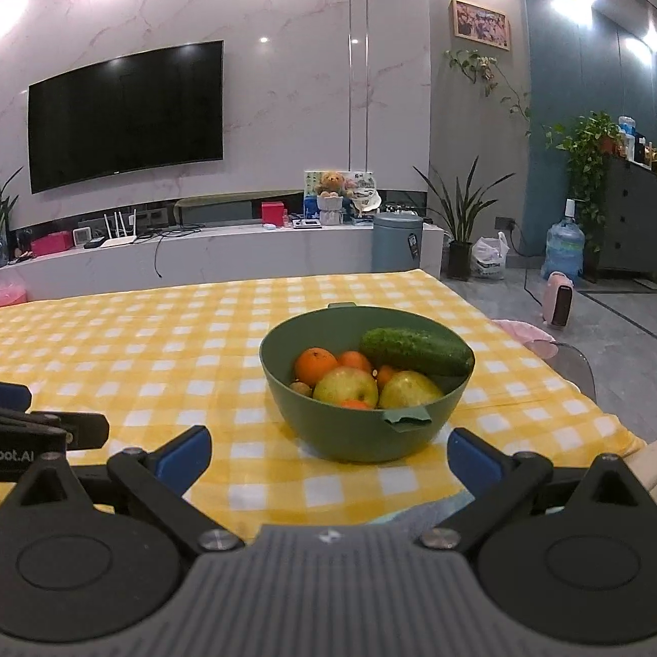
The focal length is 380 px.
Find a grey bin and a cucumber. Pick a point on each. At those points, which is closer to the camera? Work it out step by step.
Grey bin: at (393, 231), depth ≈ 173.9 cm
Cucumber: at (421, 352), depth ≈ 33.5 cm
Compare the depths: 33.5 < 173.9
Answer: cucumber
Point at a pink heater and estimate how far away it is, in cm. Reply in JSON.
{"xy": [559, 290], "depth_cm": 146.6}
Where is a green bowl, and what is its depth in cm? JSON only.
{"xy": [340, 434], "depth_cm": 28.2}
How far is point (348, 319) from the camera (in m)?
0.43
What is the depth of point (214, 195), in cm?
197.7
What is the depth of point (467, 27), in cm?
166.9
